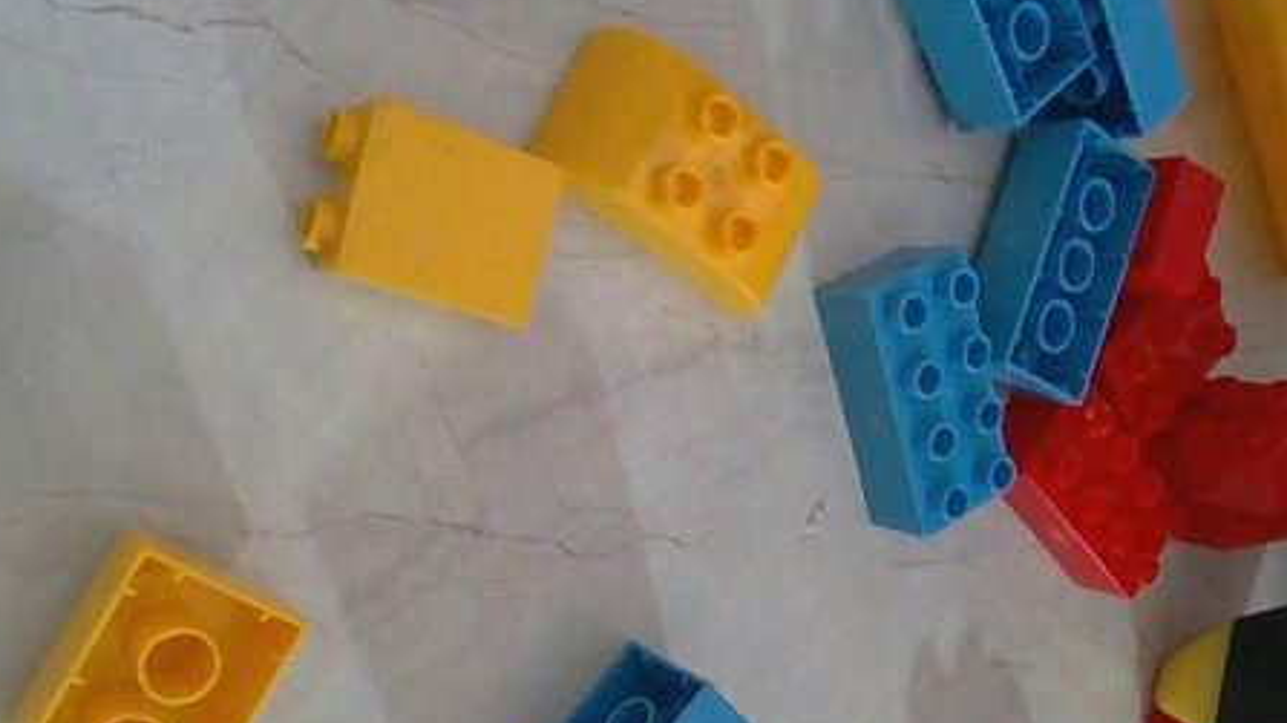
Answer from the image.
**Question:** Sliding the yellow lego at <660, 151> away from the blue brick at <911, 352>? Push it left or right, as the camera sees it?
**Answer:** left

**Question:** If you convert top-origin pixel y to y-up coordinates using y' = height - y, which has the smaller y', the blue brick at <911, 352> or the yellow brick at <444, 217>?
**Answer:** the blue brick

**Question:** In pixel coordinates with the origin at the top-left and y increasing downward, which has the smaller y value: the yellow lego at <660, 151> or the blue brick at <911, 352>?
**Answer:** the yellow lego

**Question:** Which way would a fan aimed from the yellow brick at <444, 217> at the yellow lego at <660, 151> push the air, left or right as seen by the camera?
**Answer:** right

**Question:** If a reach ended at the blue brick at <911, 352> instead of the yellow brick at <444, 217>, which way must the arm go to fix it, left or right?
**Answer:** left

